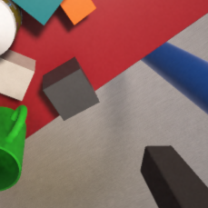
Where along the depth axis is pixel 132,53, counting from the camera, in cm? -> 35.0cm or so.
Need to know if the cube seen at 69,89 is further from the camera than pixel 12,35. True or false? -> true
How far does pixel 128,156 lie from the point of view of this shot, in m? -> Somewhere near 1.716m.
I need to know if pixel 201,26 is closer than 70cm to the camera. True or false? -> false
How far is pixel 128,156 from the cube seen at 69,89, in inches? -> The distance is about 58.3in.
